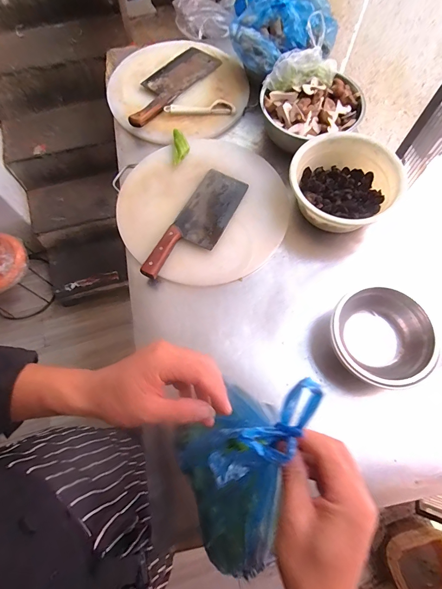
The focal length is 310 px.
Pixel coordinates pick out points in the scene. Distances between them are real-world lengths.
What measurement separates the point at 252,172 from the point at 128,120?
0.323 metres

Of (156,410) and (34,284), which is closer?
(156,410)

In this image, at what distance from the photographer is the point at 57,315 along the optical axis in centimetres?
155.7

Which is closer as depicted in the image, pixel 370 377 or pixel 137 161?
pixel 370 377

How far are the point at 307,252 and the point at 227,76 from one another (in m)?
0.538

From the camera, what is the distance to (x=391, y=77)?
874 mm

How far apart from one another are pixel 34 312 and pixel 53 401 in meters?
1.482

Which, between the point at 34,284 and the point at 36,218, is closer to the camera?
the point at 36,218

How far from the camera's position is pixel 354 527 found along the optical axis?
0.794 ft

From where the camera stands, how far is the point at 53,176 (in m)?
1.466

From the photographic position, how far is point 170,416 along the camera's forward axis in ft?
0.988

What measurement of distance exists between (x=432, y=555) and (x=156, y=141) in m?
1.683

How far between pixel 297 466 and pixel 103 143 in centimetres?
151.6

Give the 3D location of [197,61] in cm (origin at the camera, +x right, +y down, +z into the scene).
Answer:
(-6.4, -63.1, 85.3)

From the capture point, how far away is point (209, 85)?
82.8 cm

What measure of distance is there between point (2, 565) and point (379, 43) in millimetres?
1286

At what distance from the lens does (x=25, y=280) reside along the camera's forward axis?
1592 millimetres

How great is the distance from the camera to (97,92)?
1369 mm

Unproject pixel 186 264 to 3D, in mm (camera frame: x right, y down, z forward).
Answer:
(-70, -60, 635)

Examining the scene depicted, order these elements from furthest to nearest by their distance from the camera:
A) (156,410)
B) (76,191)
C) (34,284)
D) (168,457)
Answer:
(34,284), (76,191), (168,457), (156,410)

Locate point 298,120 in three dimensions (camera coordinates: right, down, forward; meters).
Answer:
(0.171, -0.383, 0.693)

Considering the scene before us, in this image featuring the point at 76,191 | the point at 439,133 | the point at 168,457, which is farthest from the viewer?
the point at 76,191

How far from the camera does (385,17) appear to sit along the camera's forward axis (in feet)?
2.801
